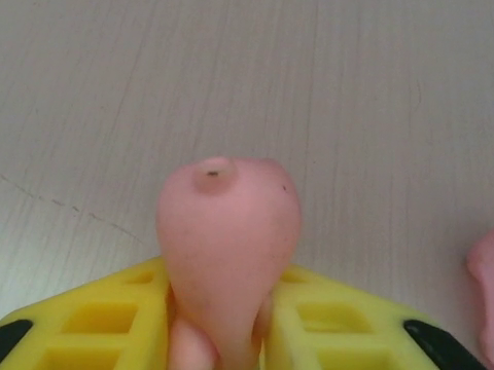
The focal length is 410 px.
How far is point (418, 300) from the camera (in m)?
0.10
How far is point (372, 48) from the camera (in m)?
0.13
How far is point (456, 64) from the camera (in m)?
0.13
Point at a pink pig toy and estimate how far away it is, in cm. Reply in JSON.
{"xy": [230, 229], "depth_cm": 7.3}
